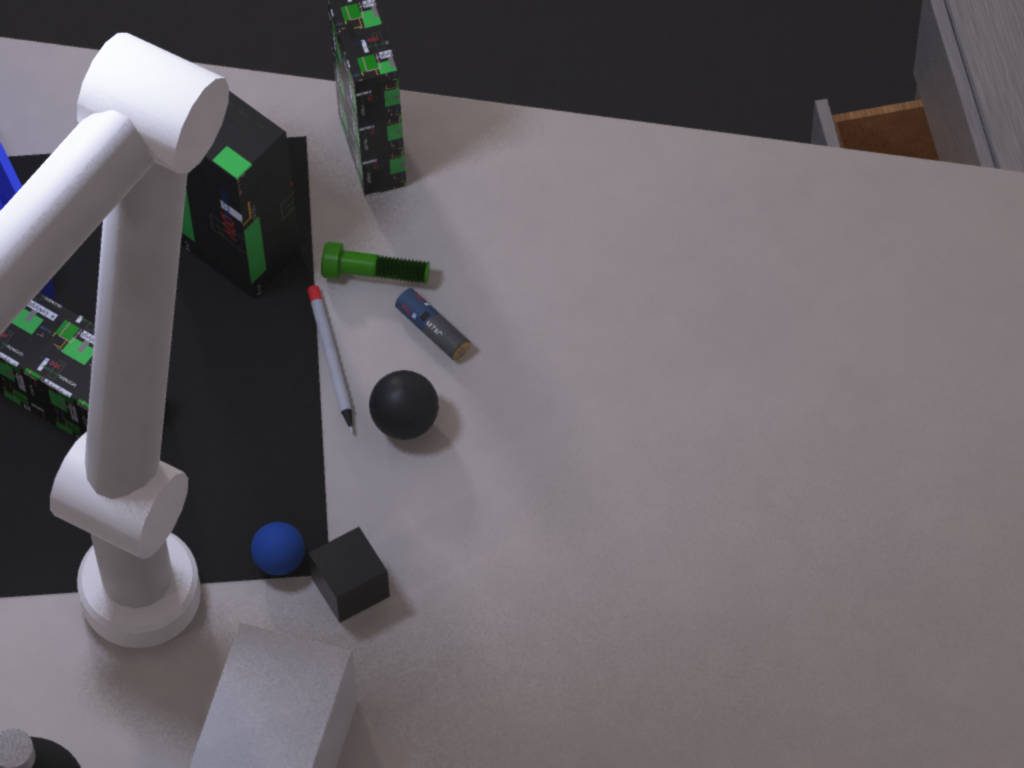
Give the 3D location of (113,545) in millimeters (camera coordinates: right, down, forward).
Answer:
(-305, 124, 3137)

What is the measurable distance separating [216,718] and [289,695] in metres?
0.058

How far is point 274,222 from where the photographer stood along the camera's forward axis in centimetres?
334.8

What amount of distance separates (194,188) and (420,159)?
0.239m

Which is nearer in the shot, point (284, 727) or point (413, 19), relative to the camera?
point (284, 727)

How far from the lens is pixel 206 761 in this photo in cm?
310.4

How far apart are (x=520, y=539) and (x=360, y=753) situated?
0.225 metres

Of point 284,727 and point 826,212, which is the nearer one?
point 284,727

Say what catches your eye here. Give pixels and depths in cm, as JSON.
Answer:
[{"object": "pen", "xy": [331, 354], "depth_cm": 336.8}, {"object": "cube", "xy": [349, 574], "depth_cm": 323.1}]

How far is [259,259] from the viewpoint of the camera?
3.368 m

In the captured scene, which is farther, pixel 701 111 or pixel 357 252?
pixel 701 111

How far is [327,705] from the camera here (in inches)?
123.01

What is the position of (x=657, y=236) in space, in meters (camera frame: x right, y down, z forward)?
(0.122, -0.124, 3.431)

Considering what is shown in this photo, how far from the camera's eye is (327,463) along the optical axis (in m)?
3.332

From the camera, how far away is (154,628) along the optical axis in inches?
126.98

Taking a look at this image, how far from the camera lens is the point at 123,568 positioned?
317.0 centimetres

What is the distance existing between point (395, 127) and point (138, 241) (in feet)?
1.719

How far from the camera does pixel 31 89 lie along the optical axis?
3.513 m
